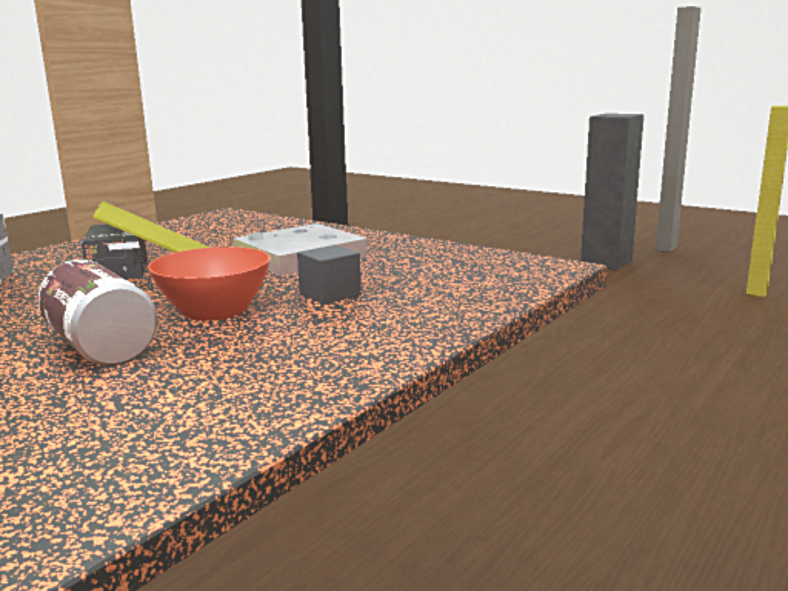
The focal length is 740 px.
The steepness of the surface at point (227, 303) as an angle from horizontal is 56 degrees.
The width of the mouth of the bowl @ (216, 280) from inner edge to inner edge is 120 millimetres.
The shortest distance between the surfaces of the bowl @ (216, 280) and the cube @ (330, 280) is 36 millimetres.
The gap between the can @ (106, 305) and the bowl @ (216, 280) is 31 millimetres.
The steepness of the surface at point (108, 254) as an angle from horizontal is 90 degrees.
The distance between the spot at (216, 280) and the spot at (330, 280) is 128 millimetres.
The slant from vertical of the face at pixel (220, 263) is 25 degrees.
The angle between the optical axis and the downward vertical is 72 degrees.
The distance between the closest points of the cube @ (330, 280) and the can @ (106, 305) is 185 millimetres.
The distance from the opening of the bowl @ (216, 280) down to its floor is 48 millimetres.
